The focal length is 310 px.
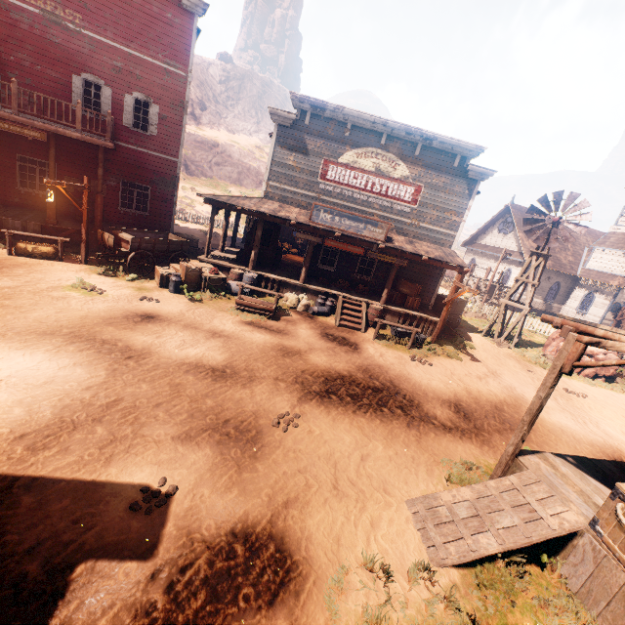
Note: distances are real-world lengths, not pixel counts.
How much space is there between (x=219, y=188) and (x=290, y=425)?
1761 inches

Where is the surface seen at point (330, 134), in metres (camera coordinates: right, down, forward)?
(0.84, -8.28, 14.52)

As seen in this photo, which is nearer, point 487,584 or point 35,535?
point 35,535

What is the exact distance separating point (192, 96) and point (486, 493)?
2994 inches

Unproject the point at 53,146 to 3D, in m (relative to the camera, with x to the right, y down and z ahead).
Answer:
(-10.45, -6.67, 12.59)

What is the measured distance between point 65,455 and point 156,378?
2.40 m

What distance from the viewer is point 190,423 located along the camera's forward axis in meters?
6.02

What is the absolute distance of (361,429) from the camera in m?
7.21

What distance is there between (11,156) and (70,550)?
1787cm

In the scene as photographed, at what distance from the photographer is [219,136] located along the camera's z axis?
2254 inches

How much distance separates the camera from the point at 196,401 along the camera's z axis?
21.8 feet

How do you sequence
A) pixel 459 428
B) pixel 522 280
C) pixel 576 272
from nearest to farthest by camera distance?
pixel 459 428
pixel 522 280
pixel 576 272

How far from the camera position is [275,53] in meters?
79.8

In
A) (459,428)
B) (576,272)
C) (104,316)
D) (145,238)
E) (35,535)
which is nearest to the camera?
(35,535)

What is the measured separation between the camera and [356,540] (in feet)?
15.3

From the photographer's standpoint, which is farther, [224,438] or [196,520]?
[224,438]

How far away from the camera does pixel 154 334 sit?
8.85 meters

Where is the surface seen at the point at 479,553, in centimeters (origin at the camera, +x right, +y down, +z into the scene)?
(247, 357, 464)

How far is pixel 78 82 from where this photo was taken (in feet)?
46.2

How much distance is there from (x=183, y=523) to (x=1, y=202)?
1813 cm

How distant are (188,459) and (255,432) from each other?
1347mm

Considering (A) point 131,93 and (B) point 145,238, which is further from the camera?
(A) point 131,93

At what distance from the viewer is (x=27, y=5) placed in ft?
41.4
